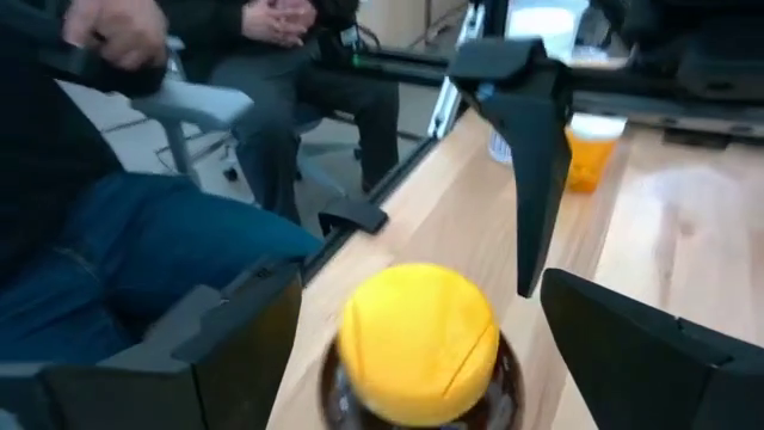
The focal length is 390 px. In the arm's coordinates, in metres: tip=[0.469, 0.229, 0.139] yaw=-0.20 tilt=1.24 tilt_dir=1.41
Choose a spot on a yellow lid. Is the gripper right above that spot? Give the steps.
Yellow lid: at (418, 338)
Spot straight below the gripper: (422, 300)
Offset right in the image ≈ -0.002 m
Offset up in the image ≈ -0.012 m
Image right, in the arm's axes = (cos(yaw), sin(yaw)) = (cos(-0.20), sin(-0.20)) = (0.980, -0.199)
Image up, in the arm's axes = (-sin(yaw), cos(yaw)) = (0.199, 0.980)
Move = offset right × image right + offset up × image up = -0.002 × (0.980, -0.199) + (-0.012) × (0.199, 0.980) = (-0.004, -0.011) m
Goal = tip + move = (0.469, 0.229) + (-0.004, -0.011) = (0.465, 0.218) m
Length of the move = √((-0.004)² + (-0.011)²) = 0.012 m
Lined up (within 0.02 m)? 0.012 < 0.02, so yes
